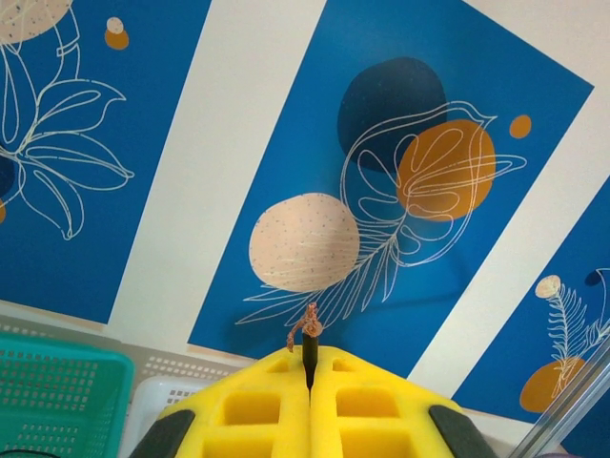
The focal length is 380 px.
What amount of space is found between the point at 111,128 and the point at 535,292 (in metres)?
0.745

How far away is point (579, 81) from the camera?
21.45 inches

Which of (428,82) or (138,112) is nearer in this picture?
(138,112)

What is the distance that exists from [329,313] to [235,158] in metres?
0.299

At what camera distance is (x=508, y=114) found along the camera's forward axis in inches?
21.53

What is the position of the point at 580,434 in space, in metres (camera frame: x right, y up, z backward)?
(0.582, -0.435, -0.786)

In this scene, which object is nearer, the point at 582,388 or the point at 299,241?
the point at 299,241

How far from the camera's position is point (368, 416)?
0.075 metres

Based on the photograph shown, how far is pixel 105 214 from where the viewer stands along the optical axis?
19.89 inches

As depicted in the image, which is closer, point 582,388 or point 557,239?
point 557,239

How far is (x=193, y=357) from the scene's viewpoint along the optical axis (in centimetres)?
62.1

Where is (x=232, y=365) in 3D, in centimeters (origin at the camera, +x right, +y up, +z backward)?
(-12.6, -23.5, -64.0)

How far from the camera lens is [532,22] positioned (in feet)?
1.646

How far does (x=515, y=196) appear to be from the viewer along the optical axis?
0.602 m

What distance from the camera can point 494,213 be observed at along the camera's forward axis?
608mm

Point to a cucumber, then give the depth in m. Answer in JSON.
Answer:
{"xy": [308, 345], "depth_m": 0.087}

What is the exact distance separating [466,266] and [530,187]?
0.533 ft

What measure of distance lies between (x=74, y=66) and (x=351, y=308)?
516 mm
